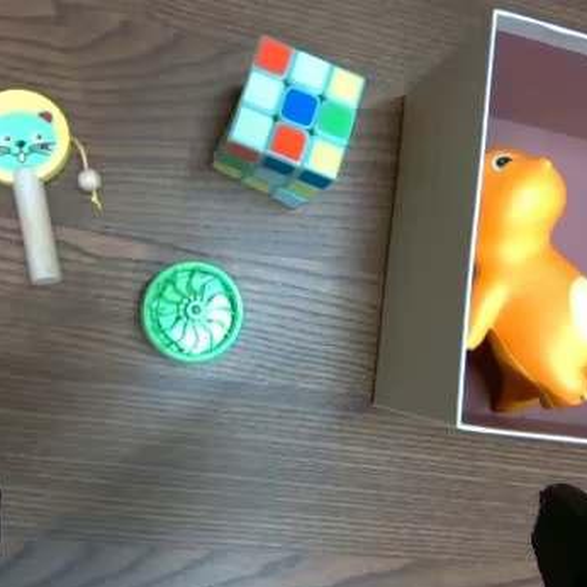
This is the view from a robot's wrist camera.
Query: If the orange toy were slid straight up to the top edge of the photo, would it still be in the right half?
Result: Yes
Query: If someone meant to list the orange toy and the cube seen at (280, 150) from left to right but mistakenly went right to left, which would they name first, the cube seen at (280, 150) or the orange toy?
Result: The orange toy
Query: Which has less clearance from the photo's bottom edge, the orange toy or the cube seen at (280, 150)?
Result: The orange toy
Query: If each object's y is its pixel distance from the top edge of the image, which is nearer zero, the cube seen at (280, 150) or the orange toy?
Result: The cube
